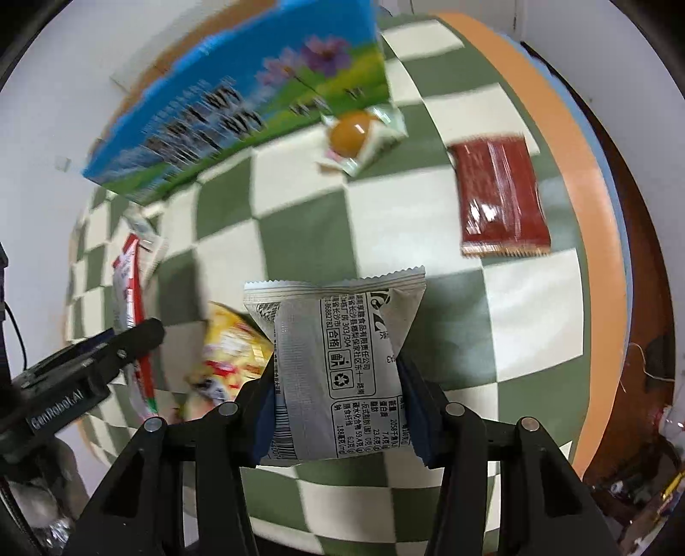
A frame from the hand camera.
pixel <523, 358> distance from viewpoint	14 cm
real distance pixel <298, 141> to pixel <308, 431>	22 cm
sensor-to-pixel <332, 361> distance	10 cm
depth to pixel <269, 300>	12 cm
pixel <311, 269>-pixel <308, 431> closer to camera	Pixel <308, 431>
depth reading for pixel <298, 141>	20 cm
